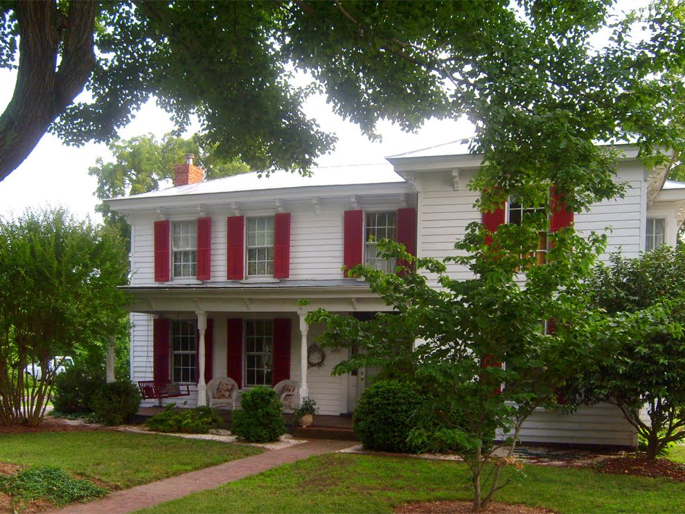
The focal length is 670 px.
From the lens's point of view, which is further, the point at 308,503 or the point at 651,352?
the point at 651,352

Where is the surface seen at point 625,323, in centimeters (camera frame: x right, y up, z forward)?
(306, -72, 720)

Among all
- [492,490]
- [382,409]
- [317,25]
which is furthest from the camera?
[382,409]

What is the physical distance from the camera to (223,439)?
1344 centimetres

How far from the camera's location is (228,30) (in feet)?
32.4

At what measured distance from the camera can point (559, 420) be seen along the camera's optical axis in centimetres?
1328

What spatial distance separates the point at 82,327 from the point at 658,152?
11450 millimetres

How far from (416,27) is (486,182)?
89.2 inches

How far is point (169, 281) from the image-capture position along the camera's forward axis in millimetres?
18071

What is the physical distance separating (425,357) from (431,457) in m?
4.73

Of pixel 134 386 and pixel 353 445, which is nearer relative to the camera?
pixel 353 445

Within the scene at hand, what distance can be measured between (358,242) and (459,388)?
30.0 ft

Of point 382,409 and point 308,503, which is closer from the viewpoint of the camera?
point 308,503

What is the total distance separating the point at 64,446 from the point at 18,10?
7.65m

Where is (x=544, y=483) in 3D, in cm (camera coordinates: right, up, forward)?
(288, -322, 950)

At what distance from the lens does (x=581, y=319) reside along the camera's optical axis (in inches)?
282

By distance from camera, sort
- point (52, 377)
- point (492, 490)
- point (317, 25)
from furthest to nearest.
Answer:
point (52, 377) > point (317, 25) > point (492, 490)

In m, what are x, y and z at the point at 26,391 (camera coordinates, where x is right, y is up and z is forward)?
(-6.99, -2.97, 14.72)

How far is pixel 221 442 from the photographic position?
13.0m

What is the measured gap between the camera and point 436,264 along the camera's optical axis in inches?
305

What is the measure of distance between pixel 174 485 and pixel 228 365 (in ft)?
27.1

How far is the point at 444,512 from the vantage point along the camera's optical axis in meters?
7.67

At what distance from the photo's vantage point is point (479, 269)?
7588 mm
